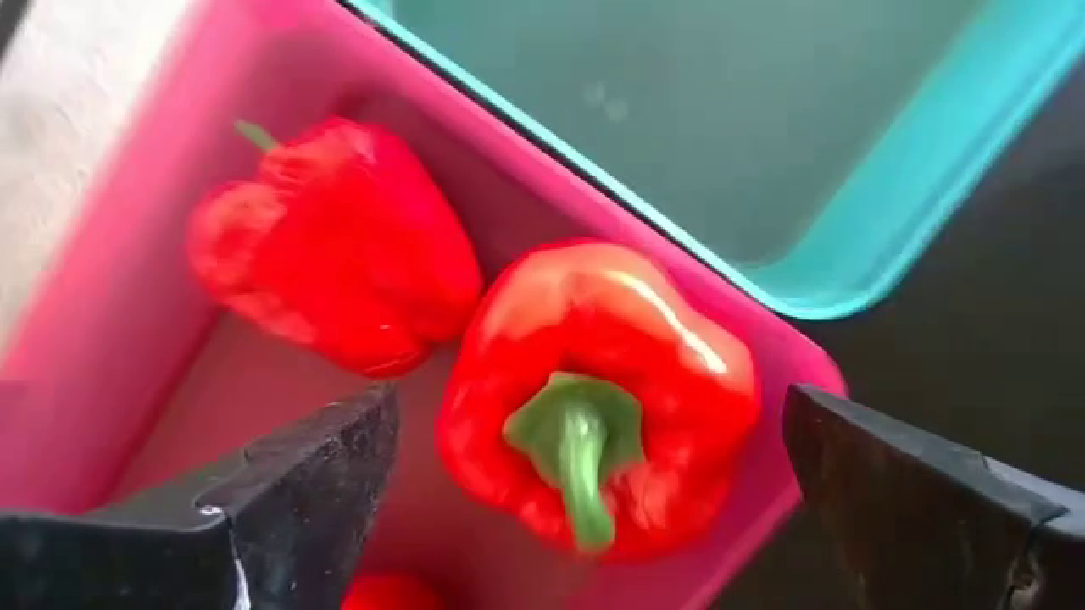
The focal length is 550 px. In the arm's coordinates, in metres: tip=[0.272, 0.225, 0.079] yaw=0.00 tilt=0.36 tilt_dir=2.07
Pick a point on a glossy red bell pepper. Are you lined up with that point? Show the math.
Glossy red bell pepper: pixel (594, 399)
Going straight down, the gripper lands at: (598, 407)
Offset right in the image ≈ -0.001 m
Offset up in the image ≈ 0.003 m
Image right, in the arm's axes = (cos(yaw), sin(yaw)) = (cos(0.00), sin(0.00)) = (1.000, 0.000)
Image up, in the arm's axes = (-sin(yaw), cos(yaw)) = (0.000, 1.000)
Move = offset right * image right + offset up * image up = -0.001 * (1.000, 0.000) + 0.003 * (0.000, 1.000) = (-0.001, 0.003) m
Goal = tip + move = (0.272, 0.225) + (-0.001, 0.003) = (0.271, 0.228) m
Distance to move = sqrt((-0.001)^2 + 0.003^2) = 0.003 m
Lined up (within 0.02 m)? 0.003 < 0.02, so yes
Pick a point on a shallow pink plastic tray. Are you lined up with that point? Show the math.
Shallow pink plastic tray: pixel (102, 255)
Going straight down, the gripper lands at: (598, 407)
Offset right in the image ≈ -0.152 m
Offset up in the image ≈ 0.034 m
Image right, in the arm's axes = (cos(yaw), sin(yaw)) = (cos(0.00), sin(0.00)) = (1.000, 0.000)
Image up, in the arm's axes = (-sin(yaw), cos(yaw)) = (0.000, 1.000)
Move = offset right * image right + offset up * image up = -0.152 * (1.000, 0.000) + 0.034 * (0.000, 1.000) = (-0.152, 0.034) m
Goal = tip + move = (0.272, 0.225) + (-0.152, 0.034) = (0.120, 0.259) m
Distance to move = sqrt((-0.152)^2 + 0.034^2) = 0.156 m
Lined up (within 0.02 m)? 0.156 >= 0.02, so no
